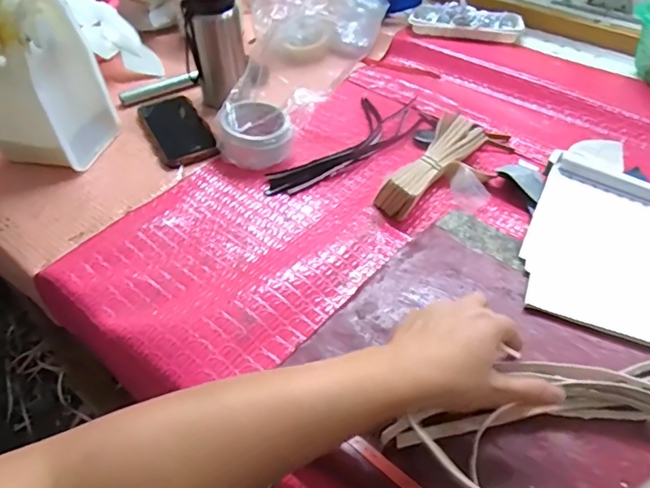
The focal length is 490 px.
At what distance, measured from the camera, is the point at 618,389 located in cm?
39.9

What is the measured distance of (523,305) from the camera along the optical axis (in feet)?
1.527

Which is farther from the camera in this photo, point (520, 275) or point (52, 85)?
point (52, 85)

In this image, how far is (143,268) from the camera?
0.534 m

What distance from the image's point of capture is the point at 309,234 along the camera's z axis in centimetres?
56.9

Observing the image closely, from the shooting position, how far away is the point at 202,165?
65.5 cm

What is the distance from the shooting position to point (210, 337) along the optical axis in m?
0.465

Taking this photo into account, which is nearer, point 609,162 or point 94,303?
point 94,303

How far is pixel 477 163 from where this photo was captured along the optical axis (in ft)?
2.196

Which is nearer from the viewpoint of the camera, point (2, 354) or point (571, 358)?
point (571, 358)

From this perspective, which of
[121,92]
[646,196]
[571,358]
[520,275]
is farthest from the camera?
[121,92]

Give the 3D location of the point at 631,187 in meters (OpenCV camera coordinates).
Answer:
(0.343, -0.063, 0.554)

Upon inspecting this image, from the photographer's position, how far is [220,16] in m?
0.658

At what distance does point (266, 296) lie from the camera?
19.51 inches

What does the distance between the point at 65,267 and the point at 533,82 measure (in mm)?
710

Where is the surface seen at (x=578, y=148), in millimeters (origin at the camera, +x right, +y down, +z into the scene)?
(322, -122, 629)

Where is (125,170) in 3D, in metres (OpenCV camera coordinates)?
(-0.260, -0.096, 0.643)

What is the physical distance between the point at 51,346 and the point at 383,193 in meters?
0.977

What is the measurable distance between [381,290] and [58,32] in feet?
1.491

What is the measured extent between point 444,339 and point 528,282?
18.6cm

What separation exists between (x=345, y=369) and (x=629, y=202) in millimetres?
425

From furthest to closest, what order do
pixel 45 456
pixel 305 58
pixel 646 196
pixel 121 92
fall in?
1. pixel 305 58
2. pixel 121 92
3. pixel 646 196
4. pixel 45 456

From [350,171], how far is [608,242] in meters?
0.307
